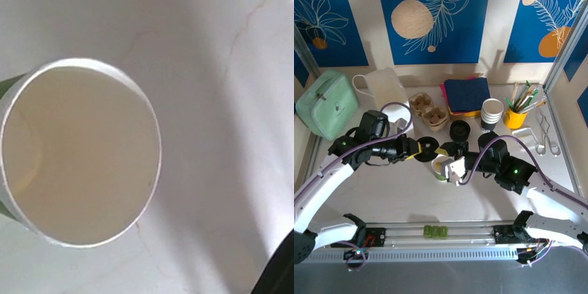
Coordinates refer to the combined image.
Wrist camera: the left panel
Could you tell me how far apart pixel (x=243, y=194) and the green cup at (x=66, y=151) really are (inches)? Answer in a sentence.
Answer:
The Euclidean distance from pixel (x=243, y=194) to the green cup at (x=66, y=151) measures 9.0 inches.
Could you tell me how far apart pixel (x=46, y=272) and pixel (x=276, y=119) really are (inches)? Tell me briefly.
Answer:
The Euclidean distance from pixel (x=46, y=272) to pixel (x=276, y=119) measures 11.5 inches.
Could you tell me how far apart pixel (x=265, y=60) and pixel (x=279, y=232) really are (inches)? Tell me briefly.
Answer:
The Euclidean distance from pixel (x=265, y=60) to pixel (x=279, y=232) measures 7.3 inches.
Could you tell me how far apart pixel (x=283, y=200) and pixel (x=13, y=54) really are (inches)? Tell me briefly.
Answer:
The Euclidean distance from pixel (x=283, y=200) to pixel (x=13, y=54) measures 13.0 inches.
quick q: pixel (x=283, y=200) under 8.8 inches from the cam? (Y/N)
Answer:
N
Of the green cup at (x=66, y=151) and pixel (x=265, y=60), which lies nearer to the camera? Answer in a sentence.
Answer:
Between pixel (x=265, y=60) and the green cup at (x=66, y=151), the nearer to the camera turns out to be the green cup at (x=66, y=151).
Which lies at a shorter distance from the camera: pixel (x=276, y=119) or pixel (x=46, y=272)? Answer in a sentence.
Answer:
In the comparison between pixel (x=276, y=119) and pixel (x=46, y=272), the closer to the camera is pixel (x=46, y=272).
